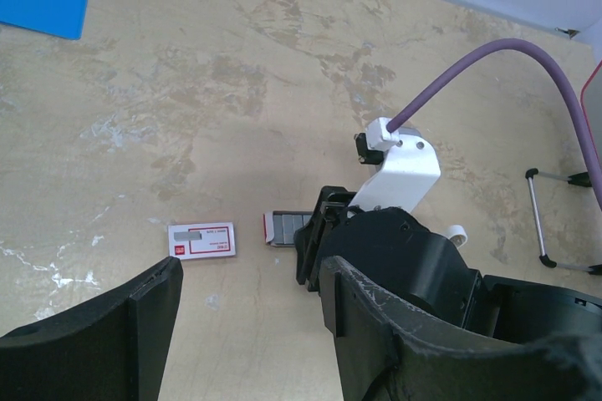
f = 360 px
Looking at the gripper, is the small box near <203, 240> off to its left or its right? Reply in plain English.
With respect to the fingers, the small box near <203, 240> is located on the left.
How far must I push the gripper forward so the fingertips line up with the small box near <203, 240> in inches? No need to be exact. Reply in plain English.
Only counting the approach direction, the small box near <203, 240> is forward of the fingertip plane by 6 in.
